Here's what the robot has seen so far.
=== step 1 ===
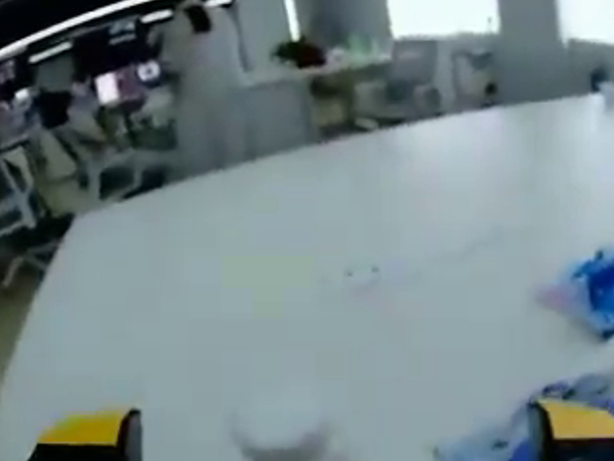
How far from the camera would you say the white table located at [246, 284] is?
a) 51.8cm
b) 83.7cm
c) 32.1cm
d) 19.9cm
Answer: a)
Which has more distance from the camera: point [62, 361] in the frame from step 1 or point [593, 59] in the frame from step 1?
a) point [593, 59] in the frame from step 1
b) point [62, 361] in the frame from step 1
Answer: a)
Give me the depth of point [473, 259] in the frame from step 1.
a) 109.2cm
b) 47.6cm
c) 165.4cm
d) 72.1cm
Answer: b)
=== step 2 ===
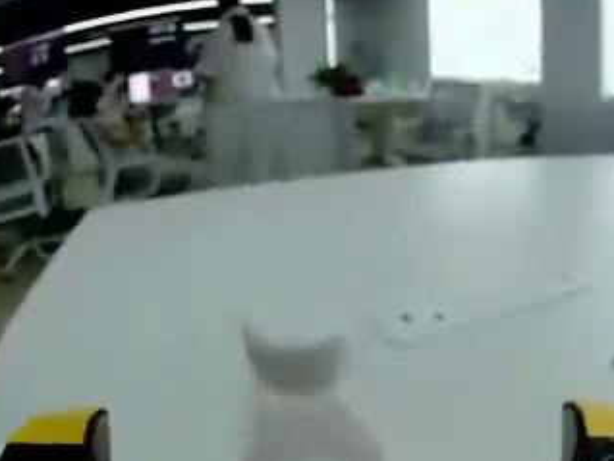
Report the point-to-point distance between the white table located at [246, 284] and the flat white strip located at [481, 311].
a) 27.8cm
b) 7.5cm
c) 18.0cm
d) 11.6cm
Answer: a)
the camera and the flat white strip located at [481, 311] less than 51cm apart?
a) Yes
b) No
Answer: a)
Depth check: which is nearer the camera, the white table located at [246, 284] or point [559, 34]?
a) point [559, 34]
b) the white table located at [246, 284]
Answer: b)
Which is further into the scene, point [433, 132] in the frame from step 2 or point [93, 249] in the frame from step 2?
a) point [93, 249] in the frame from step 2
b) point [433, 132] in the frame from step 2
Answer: b)
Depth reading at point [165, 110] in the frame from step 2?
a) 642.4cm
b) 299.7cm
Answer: b)
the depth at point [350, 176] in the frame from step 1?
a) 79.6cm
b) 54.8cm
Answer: a)
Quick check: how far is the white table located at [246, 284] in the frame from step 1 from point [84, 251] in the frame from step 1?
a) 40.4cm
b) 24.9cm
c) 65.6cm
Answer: a)
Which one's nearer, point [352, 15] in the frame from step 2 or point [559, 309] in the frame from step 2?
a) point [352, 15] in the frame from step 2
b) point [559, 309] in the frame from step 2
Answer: b)
